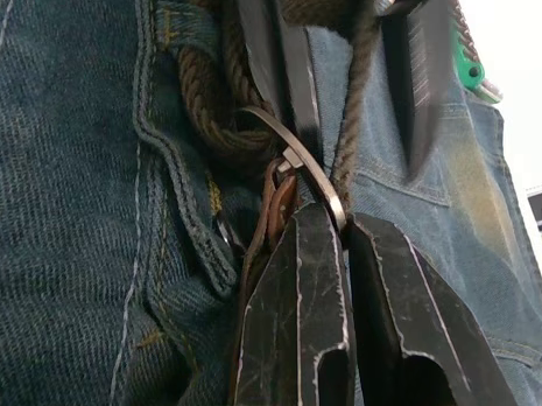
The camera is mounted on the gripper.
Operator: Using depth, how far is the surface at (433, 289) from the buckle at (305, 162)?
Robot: roughly 4.4 centimeters
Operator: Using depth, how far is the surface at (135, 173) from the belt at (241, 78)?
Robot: roughly 3.7 centimeters
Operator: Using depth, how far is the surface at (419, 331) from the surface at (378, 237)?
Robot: roughly 2.2 centimeters
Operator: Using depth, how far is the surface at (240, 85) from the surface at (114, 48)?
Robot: roughly 3.3 centimeters
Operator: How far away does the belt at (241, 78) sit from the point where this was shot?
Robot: roughly 12.1 centimeters
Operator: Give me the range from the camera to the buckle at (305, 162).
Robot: roughly 10.3 centimeters
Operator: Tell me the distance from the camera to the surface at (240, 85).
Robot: roughly 12.1 centimeters
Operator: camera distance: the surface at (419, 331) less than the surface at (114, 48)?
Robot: yes
